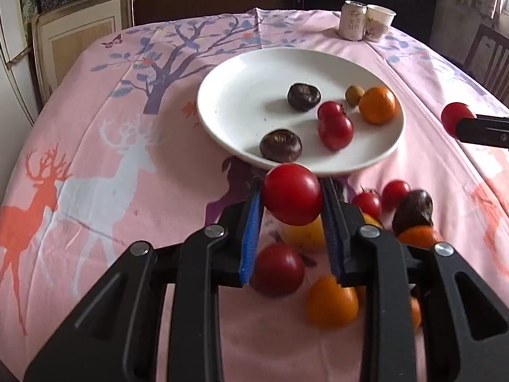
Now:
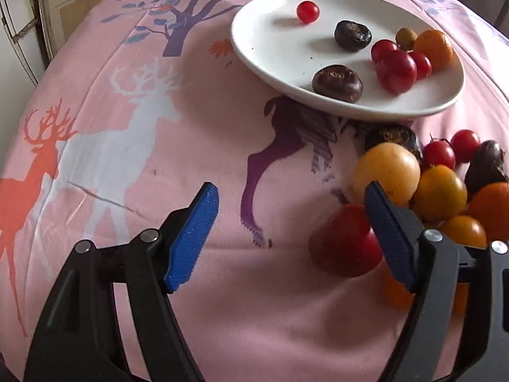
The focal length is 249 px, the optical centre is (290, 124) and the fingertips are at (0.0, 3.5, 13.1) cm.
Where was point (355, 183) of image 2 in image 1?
[284, 227]
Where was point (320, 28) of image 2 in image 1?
[276, 90]
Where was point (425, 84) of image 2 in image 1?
[366, 138]
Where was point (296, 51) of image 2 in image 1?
[252, 113]
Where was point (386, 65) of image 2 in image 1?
[325, 127]
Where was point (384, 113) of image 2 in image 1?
[317, 171]
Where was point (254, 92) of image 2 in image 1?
[215, 150]
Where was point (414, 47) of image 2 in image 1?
[359, 103]
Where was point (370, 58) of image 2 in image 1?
[316, 118]
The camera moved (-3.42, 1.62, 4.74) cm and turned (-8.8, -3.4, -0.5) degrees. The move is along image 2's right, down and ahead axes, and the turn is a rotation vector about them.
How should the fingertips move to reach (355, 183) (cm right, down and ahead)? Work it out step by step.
In image 1: (284, 227)
Lens distortion: too large to triangulate
Depth by eye ≈ 14.4 cm
Right of the camera ≈ 3.9 cm
Down from the camera ≈ 3.6 cm
Offset = (right, down, depth) - fingertips = (3.9, 3.6, 14.4) - (0.0, 3.5, 13.1) = (3.9, 0.1, 1.3) cm
Between the fingers? maybe
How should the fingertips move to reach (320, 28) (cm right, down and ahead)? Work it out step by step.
In image 1: (276, 90)
Lens distortion: small
Corrected for the turn = (276, 90) rotated by (8.8, 3.4, 0.5) degrees = (291, 50)
Disparity in x = 291 - 320 = -29 px
Pixels from centre = 291 - 290 = 1 px
Depth = (focal length * move right - pixels from centre * move ahead) / disparity = (249 * (-3.42) - 1 * 4.74) / (-29) = (-851.58 - 4.74) / (-29) = -856.32 / (-29) = 29.5 cm
Right of the camera ≈ 3.8 cm
Down from the camera ≈ -12.0 cm
Offset = (right, down, depth) - fingertips = (3.8, -12.0, 29.5) - (0.0, 3.5, 13.1) = (3.8, -15.5, 16.4) cm
Between the fingers? no
